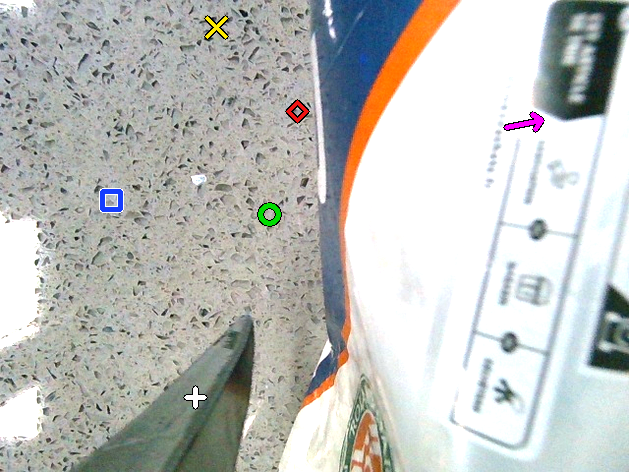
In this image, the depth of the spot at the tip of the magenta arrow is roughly 46 mm.
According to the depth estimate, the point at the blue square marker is 118 mm from the camera.
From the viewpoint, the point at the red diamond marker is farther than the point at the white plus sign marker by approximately 53 mm.
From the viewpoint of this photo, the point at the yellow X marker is 116 mm away.
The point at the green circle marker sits 126 mm from the camera.
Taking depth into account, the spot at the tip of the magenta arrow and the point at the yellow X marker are 102 mm apart.
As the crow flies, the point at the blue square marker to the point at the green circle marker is 48 mm.
